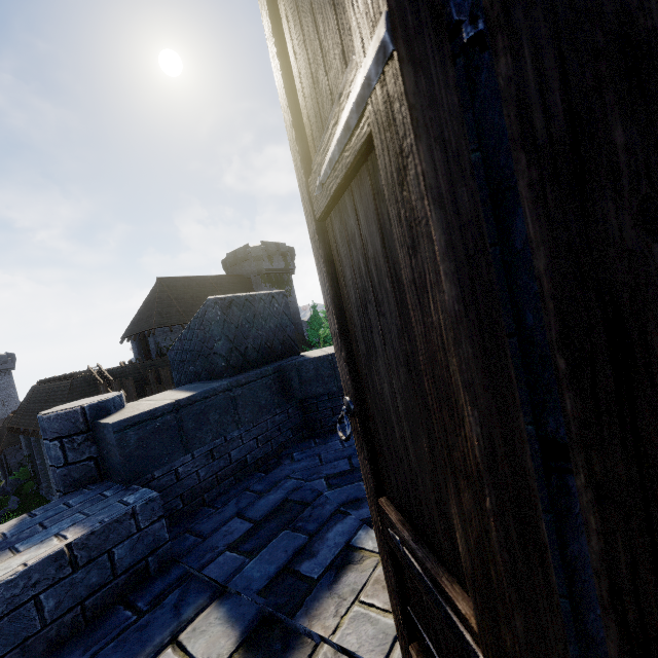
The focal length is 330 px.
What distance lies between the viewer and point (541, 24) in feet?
1.49

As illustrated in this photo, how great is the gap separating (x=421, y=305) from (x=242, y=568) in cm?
240

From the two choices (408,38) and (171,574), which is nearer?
(408,38)

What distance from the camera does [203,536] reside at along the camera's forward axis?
2.67 metres

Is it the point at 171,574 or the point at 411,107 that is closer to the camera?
the point at 411,107

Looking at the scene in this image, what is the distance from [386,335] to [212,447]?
3.04m

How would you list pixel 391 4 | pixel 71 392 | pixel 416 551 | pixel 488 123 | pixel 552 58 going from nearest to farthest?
pixel 552 58 → pixel 391 4 → pixel 488 123 → pixel 416 551 → pixel 71 392

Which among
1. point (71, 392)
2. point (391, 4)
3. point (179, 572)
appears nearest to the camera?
point (391, 4)

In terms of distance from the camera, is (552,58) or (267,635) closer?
(552,58)

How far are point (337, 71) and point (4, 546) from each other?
3220 millimetres

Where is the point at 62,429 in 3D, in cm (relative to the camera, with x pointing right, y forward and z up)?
(-233, 287, -87)

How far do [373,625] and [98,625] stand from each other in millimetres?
1711

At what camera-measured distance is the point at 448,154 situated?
500mm

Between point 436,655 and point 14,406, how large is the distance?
86956 millimetres

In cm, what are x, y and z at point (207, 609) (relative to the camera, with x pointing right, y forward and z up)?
(-72, 193, -165)

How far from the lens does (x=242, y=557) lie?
2.29m

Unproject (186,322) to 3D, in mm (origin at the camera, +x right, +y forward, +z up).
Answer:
(-14296, 33031, 671)

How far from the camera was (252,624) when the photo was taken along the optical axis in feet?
5.84

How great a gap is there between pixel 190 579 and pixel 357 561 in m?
1.15

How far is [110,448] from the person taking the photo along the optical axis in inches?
108

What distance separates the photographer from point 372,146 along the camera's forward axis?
68 centimetres

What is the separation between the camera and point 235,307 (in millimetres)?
4141

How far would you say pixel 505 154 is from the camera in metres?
0.63
